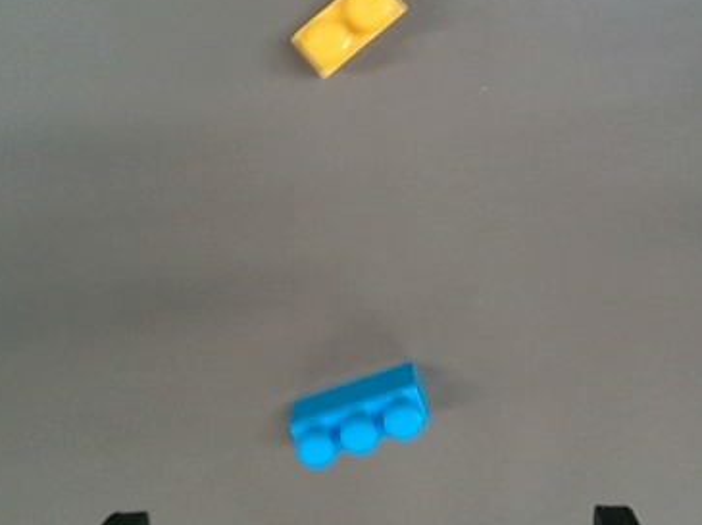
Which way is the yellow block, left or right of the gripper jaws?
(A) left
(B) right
A
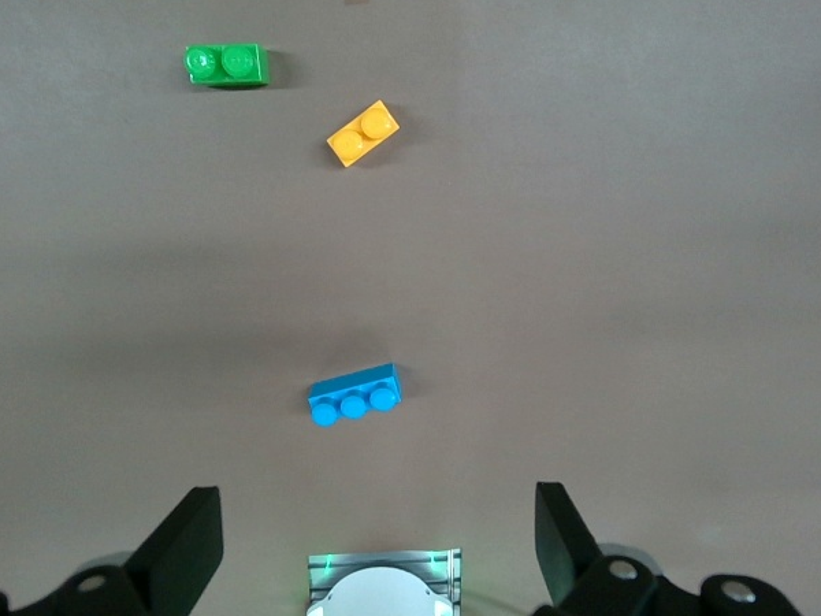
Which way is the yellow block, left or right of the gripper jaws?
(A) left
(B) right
A
